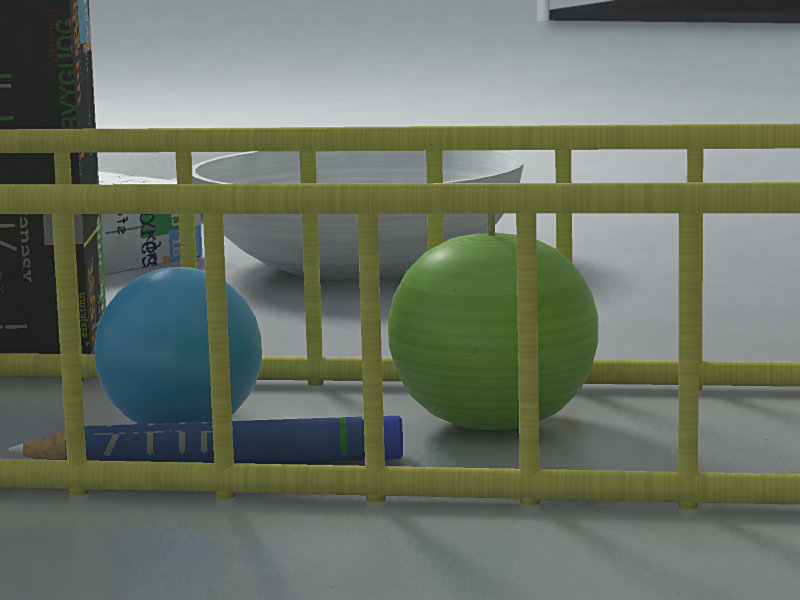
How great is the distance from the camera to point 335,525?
1.910ft

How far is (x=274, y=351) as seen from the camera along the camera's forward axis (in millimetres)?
804

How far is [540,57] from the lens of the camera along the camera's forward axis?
213.1cm

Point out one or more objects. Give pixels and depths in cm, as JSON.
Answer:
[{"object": "marker", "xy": [246, 441], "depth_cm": 63.9}]

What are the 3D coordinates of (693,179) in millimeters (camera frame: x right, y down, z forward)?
(104, -43, 709)

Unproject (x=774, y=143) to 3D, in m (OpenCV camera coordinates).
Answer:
(0.131, -0.055, 0.701)

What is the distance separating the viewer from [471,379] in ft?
2.13

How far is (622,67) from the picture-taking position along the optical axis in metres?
1.99

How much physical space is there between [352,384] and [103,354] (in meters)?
0.12

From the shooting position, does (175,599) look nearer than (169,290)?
Yes

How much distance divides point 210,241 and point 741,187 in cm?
15.6

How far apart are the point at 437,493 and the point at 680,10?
210.3 centimetres

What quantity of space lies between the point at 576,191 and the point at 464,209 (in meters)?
0.03

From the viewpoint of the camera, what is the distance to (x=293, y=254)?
92.1 cm

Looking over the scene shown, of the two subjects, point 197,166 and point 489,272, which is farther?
point 197,166

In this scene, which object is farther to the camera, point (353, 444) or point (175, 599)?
point (353, 444)

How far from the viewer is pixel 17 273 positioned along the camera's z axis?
79.8cm

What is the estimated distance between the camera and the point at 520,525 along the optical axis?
1.895 ft
